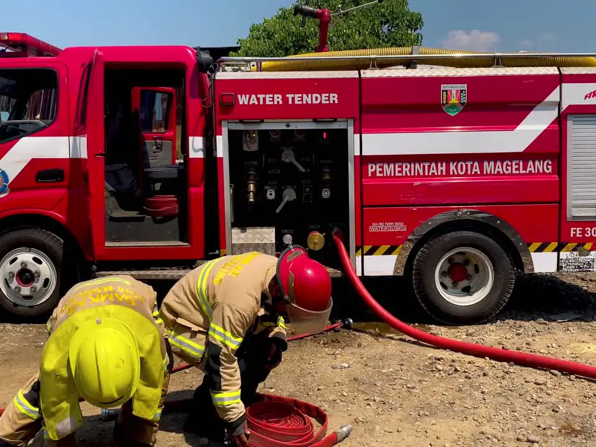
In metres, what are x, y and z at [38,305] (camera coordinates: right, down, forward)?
(-2.48, 0.78, 6.21)

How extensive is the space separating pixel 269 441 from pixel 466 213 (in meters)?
3.22

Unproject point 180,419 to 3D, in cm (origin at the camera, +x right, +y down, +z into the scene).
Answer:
(-75, 124, 411)

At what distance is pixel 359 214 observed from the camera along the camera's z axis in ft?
19.6

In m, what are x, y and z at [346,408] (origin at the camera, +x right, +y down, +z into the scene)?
(0.32, 1.23, 4.27)

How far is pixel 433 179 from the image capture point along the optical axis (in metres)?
5.91

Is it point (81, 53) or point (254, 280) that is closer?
point (254, 280)

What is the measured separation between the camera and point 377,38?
78.8ft

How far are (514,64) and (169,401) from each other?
431 cm

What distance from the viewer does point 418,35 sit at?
24.9 metres

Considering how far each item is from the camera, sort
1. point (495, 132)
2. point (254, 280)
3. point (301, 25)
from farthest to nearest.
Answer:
point (301, 25), point (495, 132), point (254, 280)

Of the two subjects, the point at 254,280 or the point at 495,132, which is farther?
the point at 495,132

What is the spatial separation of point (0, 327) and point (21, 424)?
340 cm

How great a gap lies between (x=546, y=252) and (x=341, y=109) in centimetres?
232

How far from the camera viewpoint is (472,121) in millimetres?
5881

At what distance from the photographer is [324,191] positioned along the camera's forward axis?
6.18 meters

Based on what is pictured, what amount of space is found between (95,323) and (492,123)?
4233mm

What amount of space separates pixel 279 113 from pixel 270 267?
2.60 m

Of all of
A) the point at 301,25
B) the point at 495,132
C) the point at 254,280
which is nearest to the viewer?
the point at 254,280

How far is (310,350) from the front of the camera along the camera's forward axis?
17.9 ft

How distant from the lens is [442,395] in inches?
174

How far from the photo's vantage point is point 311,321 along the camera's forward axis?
3.48 metres
